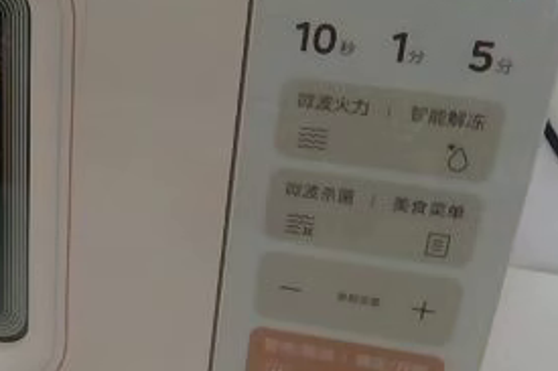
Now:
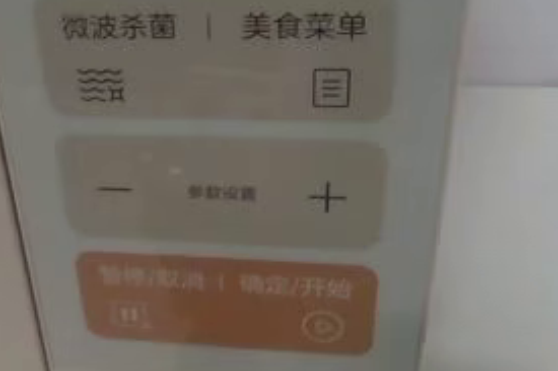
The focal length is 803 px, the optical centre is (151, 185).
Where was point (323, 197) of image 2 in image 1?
[420, 310]
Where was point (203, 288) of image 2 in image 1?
[331, 361]
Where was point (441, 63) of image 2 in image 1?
[502, 240]
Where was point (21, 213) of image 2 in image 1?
[222, 297]
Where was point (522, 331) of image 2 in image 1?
out of view
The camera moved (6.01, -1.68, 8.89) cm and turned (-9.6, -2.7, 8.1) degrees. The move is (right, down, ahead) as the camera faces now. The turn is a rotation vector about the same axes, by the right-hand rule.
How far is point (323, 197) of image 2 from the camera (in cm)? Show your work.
Same point in image 1: (420, 310)
Lens distortion: small
Without the rotation = (420, 310) rotated by (9.6, 2.7, -8.1) degrees = (466, 134)
Disparity in x = 466 - 323 = 143 px
Pixels from centre = 466 - 151 = 315 px
Depth = (focal length × move right - pixels from centre × move ahead) / disparity = (803 × 6.01 - 315 × 8.89) / 143 = (4826.03 - 2800.35) / 143 = 2025.68 / 143 = 14.2 cm
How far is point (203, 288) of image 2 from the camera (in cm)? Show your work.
Same point in image 1: (331, 361)
Lens distortion: small
Without the rotation = (331, 361) rotated by (9.6, 2.7, -8.1) degrees = (381, 196)
Disparity in x = 381 - 203 = 178 px
Pixels from centre = 381 - 151 = 230 px
Depth = (focal length × move right - pixels from centre × move ahead) / disparity = (803 × 6.01 - 230 × 8.89) / 178 = (4826.03 - 2044.7) / 178 = 2781.33 / 178 = 15.6 cm
